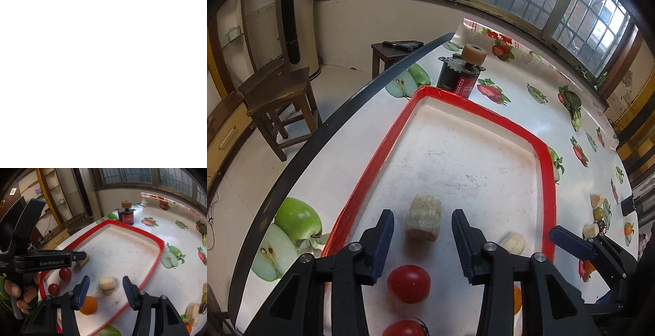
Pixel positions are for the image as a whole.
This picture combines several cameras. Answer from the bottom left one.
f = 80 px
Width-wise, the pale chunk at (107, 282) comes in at 1 inch.
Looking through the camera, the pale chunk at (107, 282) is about 5 inches away.
